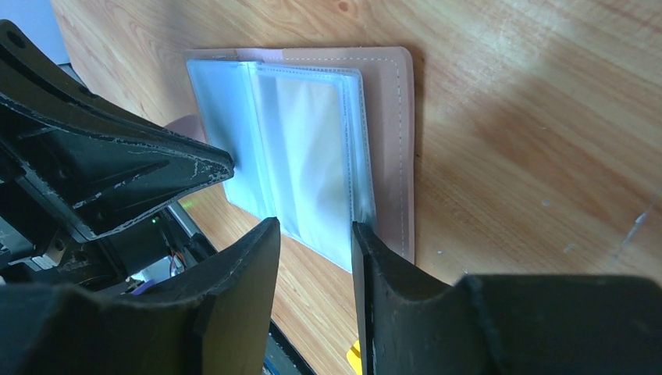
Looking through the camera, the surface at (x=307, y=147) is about 5.9 inches away.
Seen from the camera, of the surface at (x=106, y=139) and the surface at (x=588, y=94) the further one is the surface at (x=106, y=139).
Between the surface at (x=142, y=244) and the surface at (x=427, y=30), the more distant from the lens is the surface at (x=142, y=244).
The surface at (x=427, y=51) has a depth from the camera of 4.0 inches.
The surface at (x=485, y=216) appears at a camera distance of 4.4 inches.
